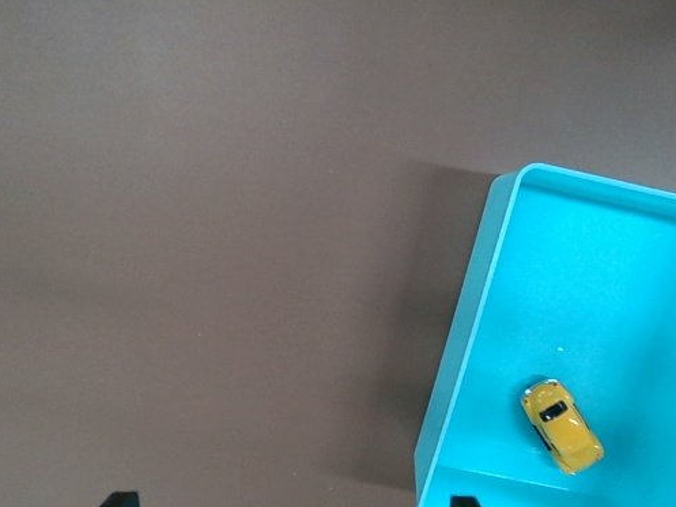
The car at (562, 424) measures 4.3 centimeters across.
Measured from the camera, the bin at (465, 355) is 42.0 centimeters away.
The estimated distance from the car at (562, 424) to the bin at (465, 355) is 16.1 centimeters.
